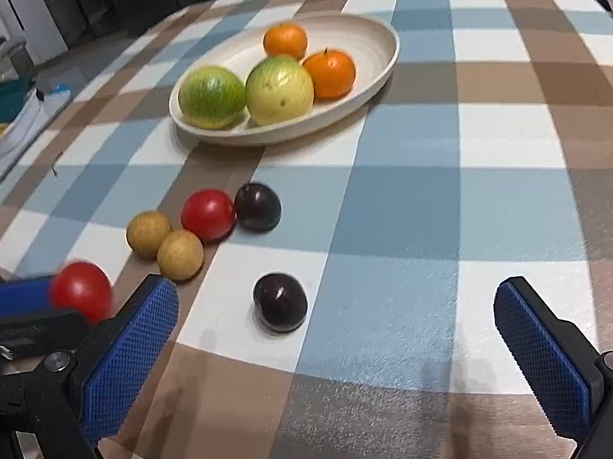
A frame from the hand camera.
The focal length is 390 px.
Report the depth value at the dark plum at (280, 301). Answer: 15.8 cm
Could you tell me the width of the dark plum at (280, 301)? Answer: 2.4 cm
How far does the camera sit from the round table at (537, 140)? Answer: 22.0 cm
